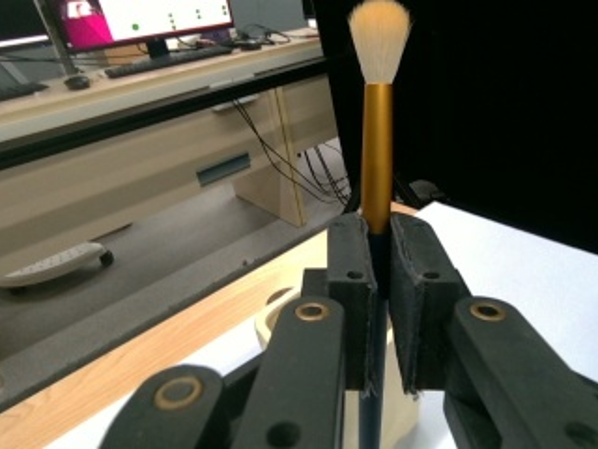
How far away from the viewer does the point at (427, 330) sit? Roughly 77 mm.
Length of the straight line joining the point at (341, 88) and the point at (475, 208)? 653 mm or so.
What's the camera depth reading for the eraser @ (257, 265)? The camera can't see the eraser from here.
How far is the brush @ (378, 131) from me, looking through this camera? Maybe 98 mm.
